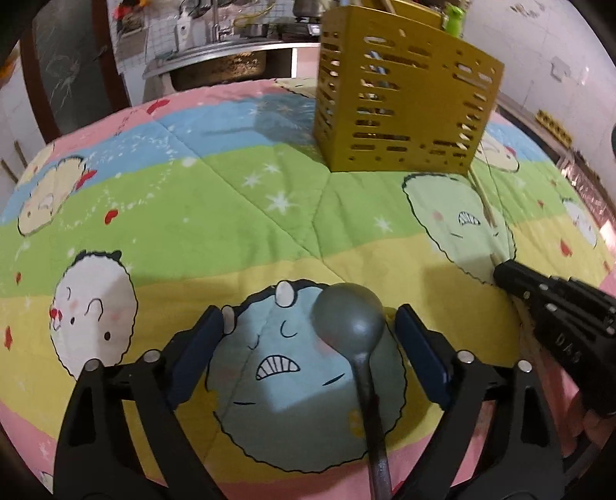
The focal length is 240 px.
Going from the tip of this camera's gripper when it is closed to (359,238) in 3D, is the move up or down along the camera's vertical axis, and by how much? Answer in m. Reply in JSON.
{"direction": "up", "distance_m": 0.039}

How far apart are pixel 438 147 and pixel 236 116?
0.671 ft

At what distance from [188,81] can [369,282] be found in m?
1.06

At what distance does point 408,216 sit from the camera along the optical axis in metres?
0.15

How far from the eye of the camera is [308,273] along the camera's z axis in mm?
129

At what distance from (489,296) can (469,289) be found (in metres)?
0.02

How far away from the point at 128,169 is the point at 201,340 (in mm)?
192

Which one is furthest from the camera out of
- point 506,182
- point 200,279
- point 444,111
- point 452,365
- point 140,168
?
point 506,182

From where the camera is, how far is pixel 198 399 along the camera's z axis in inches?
3.39

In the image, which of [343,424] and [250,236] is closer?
[343,424]

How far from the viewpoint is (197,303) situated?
0.377ft

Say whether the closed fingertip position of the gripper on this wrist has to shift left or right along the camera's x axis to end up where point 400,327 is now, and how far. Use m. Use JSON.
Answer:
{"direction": "right", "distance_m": 0.045}

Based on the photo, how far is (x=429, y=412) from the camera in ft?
0.28

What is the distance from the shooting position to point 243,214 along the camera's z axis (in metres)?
0.15

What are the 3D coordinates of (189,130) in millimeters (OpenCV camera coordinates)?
(-124, -121, 208)

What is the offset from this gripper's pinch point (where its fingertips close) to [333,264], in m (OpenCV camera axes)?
(0.015, -0.024, 0.002)

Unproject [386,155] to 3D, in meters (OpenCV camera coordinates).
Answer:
(0.064, -0.073, 0.177)

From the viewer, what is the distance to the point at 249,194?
0.16 metres

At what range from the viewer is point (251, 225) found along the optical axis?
0.478ft

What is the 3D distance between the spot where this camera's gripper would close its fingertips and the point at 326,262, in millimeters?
27

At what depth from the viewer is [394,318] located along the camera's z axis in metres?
0.11

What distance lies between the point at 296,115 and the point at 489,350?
26.9 cm

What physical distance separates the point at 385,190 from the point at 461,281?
0.09 metres

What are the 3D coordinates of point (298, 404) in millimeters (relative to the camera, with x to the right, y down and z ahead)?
(-4, 71, 89)

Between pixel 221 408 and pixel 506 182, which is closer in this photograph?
pixel 221 408

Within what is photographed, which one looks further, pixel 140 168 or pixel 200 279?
pixel 140 168

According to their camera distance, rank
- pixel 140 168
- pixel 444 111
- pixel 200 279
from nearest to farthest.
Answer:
1. pixel 200 279
2. pixel 444 111
3. pixel 140 168
